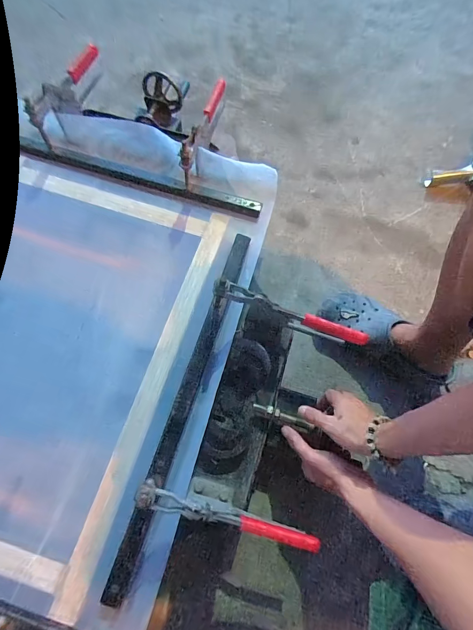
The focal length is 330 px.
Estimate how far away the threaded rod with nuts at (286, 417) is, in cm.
52.8
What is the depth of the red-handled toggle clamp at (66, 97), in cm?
66.2
